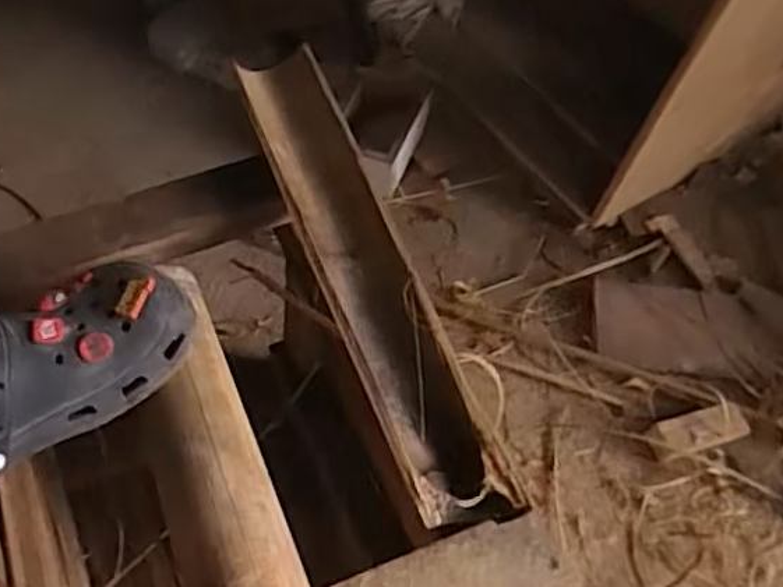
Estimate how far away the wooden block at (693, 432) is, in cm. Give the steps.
Endpoints: (651, 446), (746, 419)
True span ≈ 12.8 cm
Apparent span = √((746 − 651)² + (446 − 419)²) = 99 px
Focal length ≈ 780 px
Distance from the camera = focal length × true span / apparent span = 780 × 12.8 / 99 = 100.8 cm
